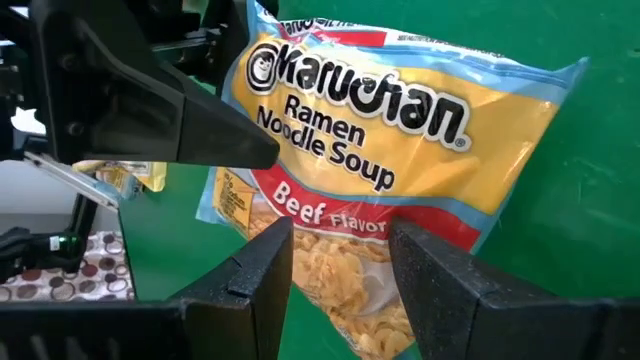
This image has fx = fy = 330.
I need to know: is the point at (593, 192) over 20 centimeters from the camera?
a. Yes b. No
b
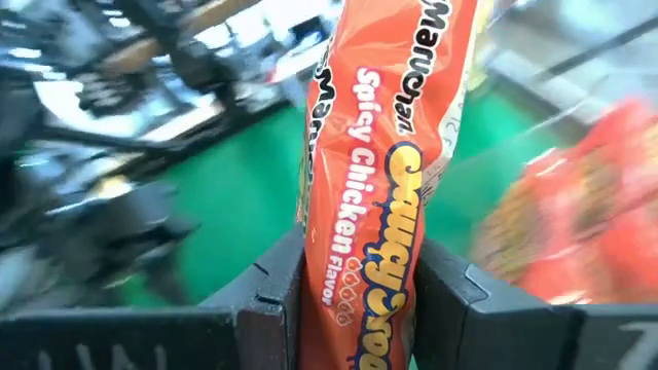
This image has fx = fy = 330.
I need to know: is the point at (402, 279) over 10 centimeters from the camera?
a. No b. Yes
a
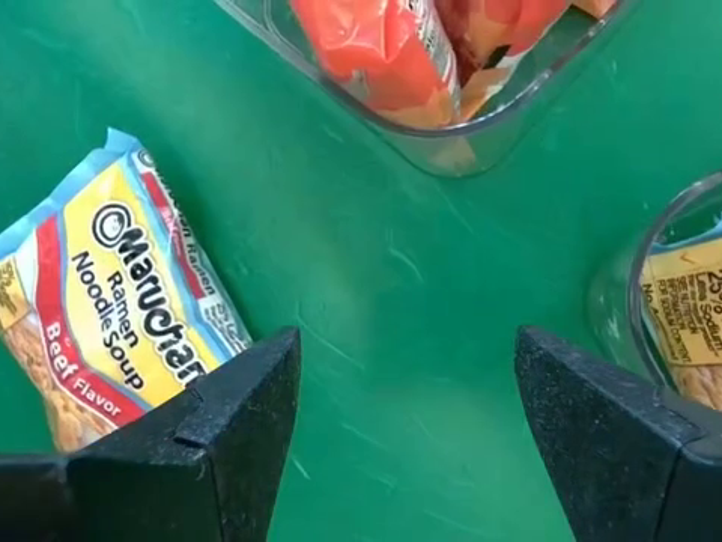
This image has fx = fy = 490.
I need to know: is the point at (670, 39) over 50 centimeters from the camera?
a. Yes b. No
b
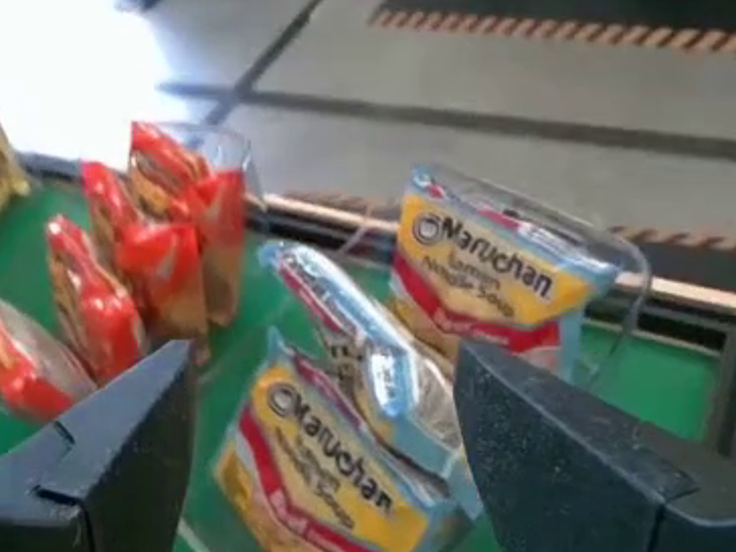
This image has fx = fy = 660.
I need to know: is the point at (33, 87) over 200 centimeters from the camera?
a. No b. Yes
b
